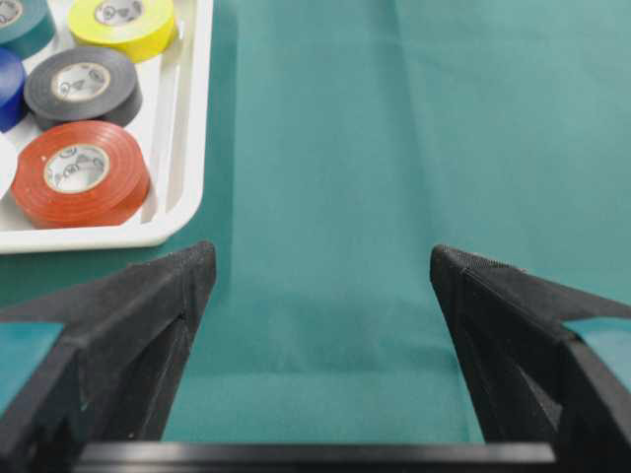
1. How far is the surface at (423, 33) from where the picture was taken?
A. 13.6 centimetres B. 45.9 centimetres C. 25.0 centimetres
B. 45.9 centimetres
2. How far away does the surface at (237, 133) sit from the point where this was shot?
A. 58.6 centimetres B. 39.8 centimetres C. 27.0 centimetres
B. 39.8 centimetres
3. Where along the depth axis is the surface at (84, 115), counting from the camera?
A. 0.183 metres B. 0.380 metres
B. 0.380 metres
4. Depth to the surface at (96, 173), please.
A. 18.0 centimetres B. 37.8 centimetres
B. 37.8 centimetres
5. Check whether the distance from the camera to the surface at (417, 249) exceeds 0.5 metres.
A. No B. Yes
A. No
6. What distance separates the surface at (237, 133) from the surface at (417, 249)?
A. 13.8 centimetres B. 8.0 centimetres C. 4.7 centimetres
A. 13.8 centimetres
